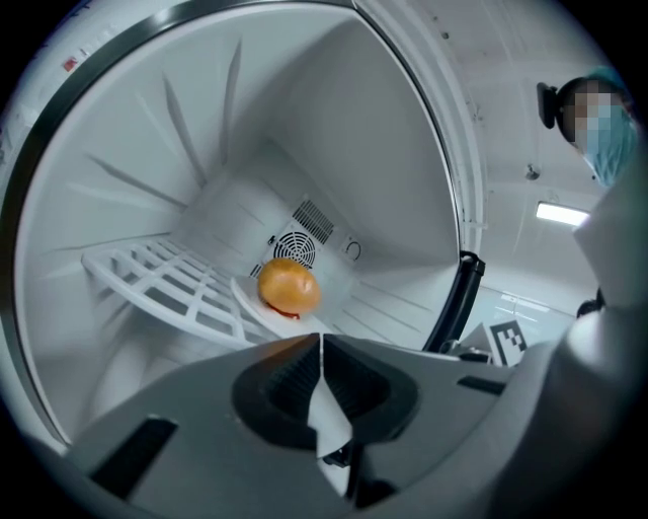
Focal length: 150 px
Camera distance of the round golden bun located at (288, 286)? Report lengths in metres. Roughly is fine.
approximately 0.15 m

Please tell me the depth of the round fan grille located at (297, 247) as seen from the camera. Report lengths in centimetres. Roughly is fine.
approximately 27 cm

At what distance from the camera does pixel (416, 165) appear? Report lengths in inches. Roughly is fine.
approximately 6 in

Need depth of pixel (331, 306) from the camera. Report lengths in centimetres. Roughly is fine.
approximately 35 cm

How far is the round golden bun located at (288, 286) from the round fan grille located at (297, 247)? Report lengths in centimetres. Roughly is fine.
approximately 13 cm

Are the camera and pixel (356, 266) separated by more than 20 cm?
yes

